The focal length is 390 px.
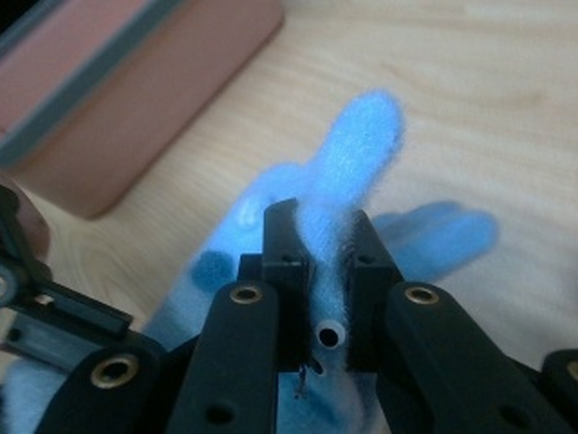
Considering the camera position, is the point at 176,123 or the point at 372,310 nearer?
the point at 372,310

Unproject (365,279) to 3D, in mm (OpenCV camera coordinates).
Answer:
(14, 12, 75)

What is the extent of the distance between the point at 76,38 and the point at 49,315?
400 mm

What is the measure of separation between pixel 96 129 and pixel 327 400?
0.790ft

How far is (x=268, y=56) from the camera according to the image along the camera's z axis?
1.042ft

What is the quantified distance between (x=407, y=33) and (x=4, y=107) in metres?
0.36

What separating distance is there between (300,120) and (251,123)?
0.04 metres

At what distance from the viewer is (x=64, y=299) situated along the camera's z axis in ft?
0.26

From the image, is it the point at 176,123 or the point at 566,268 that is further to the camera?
the point at 176,123

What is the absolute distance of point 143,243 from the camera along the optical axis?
0.847 ft

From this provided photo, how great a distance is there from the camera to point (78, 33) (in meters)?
0.38

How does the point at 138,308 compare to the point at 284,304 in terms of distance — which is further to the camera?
the point at 138,308

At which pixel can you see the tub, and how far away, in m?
[114, 100], 0.255 m

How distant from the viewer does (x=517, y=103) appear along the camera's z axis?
8.11 inches

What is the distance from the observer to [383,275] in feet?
0.25

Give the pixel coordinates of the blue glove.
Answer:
(354, 143)

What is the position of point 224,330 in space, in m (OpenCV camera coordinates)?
(-0.010, 0.018, 0.062)

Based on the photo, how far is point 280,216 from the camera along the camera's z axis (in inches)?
3.56

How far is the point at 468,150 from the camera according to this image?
202 millimetres
